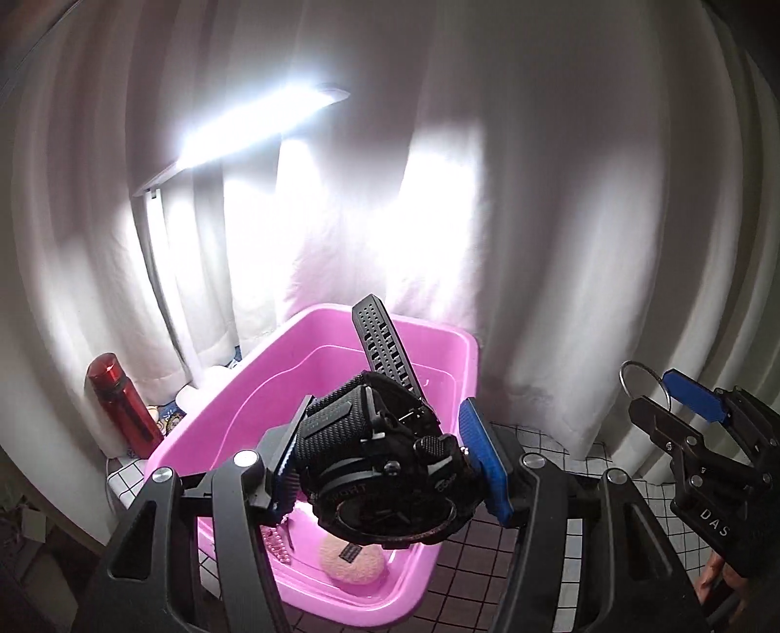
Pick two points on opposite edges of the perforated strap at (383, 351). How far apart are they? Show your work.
Physical size ~ 2.0 cm
Edge pixels: (367, 359), (402, 344)
Size in pixels = sqrt((402 - 367)**2 + (359 - 344)**2) = 38 px
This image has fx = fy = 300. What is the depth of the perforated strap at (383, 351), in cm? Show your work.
Distance from the camera = focal length * physical size / size in pixels = 300 * 2.0 / 38 = 15.8 cm
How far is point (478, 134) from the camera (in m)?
0.25
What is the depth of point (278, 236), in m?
0.36
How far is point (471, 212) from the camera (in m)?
0.30
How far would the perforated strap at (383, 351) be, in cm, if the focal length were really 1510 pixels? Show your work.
Distance from the camera = focal length * physical size / size in pixels = 1510 * 2.0 / 38 = 79.5 cm
